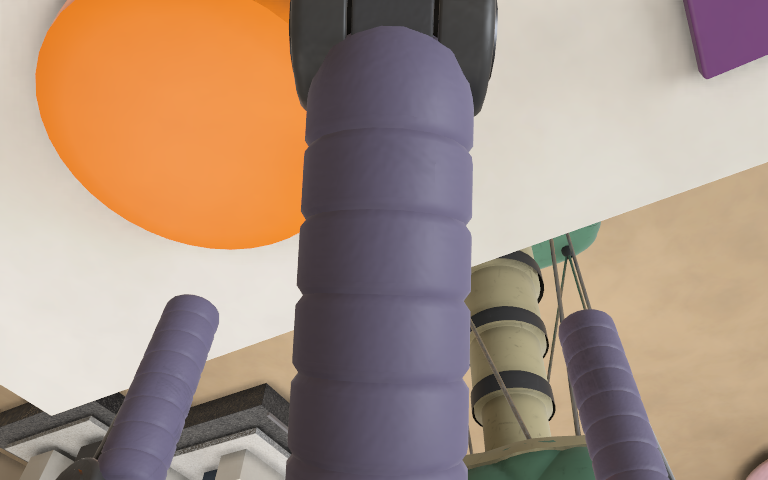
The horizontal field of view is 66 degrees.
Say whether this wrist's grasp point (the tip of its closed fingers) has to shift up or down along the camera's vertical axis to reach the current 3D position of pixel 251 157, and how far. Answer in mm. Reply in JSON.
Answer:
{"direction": "up", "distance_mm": 38}

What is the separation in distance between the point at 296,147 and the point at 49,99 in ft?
0.38

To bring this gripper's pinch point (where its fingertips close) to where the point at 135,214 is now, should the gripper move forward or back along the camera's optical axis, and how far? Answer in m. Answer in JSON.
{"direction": "forward", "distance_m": 0.184}

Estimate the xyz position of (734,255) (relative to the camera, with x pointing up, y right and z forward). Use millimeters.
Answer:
(-42, 954, 1604)

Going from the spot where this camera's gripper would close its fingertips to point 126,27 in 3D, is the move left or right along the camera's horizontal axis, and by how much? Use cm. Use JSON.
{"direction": "left", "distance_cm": 10.9}

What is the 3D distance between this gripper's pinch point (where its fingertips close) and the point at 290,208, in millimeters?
183

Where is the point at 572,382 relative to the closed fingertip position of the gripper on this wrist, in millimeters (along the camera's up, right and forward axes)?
(-36, 43, 5)

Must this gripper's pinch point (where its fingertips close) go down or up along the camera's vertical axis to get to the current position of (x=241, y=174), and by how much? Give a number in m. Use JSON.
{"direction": "up", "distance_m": 0.030}

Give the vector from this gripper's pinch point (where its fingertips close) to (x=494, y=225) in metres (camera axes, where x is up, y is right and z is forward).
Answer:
(0.006, 0.065, 0.224)

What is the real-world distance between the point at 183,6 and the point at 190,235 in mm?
128

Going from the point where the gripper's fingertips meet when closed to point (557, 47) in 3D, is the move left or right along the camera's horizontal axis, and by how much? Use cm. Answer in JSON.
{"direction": "right", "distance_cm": 8.1}

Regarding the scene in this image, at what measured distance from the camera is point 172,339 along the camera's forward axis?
136 millimetres

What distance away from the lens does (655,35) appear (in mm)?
276

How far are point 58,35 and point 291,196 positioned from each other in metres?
0.12

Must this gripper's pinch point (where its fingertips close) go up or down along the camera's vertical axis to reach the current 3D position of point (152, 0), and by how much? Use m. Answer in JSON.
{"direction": "up", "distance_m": 0.095}

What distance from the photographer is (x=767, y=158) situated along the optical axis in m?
0.32

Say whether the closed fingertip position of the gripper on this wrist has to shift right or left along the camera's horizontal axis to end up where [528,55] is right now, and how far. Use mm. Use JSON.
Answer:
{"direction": "right", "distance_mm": 68}

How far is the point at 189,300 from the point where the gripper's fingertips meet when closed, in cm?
5.4

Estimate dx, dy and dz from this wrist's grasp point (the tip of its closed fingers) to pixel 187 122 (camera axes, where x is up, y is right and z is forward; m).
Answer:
(0.053, -0.094, 0.143)

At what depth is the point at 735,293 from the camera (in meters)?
1.70
